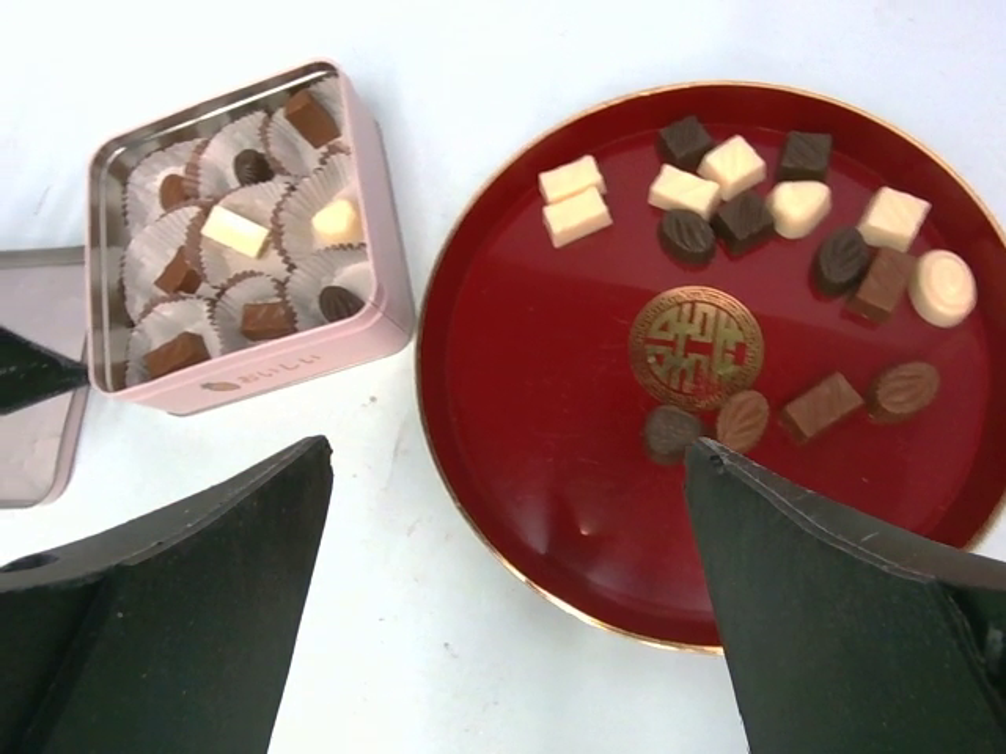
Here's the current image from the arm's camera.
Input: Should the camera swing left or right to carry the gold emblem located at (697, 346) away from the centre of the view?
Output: Left.
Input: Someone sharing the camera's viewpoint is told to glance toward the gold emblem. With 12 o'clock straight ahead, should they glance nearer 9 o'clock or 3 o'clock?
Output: 3 o'clock.
